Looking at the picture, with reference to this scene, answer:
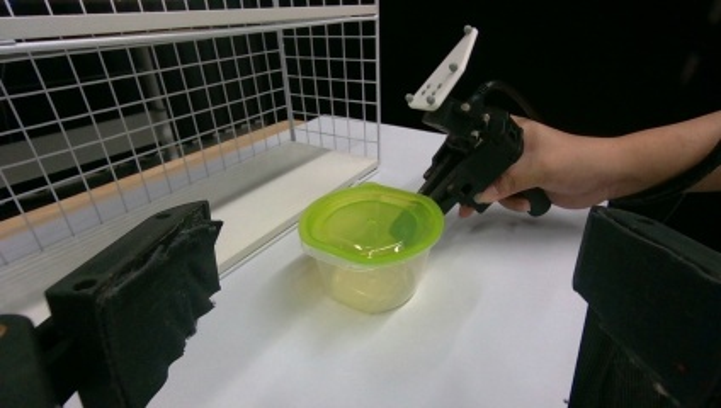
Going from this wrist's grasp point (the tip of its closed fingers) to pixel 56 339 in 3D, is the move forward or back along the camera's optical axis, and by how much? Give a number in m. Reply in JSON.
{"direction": "back", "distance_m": 0.056}

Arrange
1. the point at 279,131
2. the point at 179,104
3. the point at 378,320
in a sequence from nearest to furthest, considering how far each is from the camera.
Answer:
the point at 378,320 < the point at 179,104 < the point at 279,131

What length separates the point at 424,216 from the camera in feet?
0.921

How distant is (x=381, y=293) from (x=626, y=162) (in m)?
0.240

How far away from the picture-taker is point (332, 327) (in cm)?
26.5

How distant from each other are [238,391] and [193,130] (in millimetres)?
410

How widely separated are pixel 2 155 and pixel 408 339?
43.9 centimetres

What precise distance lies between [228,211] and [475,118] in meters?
0.259

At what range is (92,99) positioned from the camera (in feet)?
1.367

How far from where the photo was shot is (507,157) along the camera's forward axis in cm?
29.6

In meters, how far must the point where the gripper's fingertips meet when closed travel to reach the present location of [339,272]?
0.145

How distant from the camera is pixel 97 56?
0.413 meters

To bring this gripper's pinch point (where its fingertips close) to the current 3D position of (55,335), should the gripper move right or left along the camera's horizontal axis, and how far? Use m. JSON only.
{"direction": "left", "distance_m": 0.058}

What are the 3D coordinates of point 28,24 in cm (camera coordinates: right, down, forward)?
(-15.7, -8.5, 17.4)

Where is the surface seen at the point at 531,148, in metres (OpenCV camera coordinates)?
(0.144, -0.047, 0.311)

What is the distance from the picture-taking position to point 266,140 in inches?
23.91

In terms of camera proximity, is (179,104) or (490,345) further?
(179,104)

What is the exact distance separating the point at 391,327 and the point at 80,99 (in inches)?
16.41

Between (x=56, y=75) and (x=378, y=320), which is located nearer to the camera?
(x=378, y=320)

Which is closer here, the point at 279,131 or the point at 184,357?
the point at 184,357

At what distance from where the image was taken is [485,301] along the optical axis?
0.929ft

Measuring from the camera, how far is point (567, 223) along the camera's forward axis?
37.6cm

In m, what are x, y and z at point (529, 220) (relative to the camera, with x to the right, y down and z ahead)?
(0.175, 0.016, 0.382)

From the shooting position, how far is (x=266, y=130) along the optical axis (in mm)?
632

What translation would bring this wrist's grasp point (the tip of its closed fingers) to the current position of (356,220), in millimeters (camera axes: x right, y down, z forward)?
(-13, 5, 176)

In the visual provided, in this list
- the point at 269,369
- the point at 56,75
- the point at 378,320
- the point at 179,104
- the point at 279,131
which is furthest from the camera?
the point at 279,131

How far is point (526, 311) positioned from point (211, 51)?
0.508m
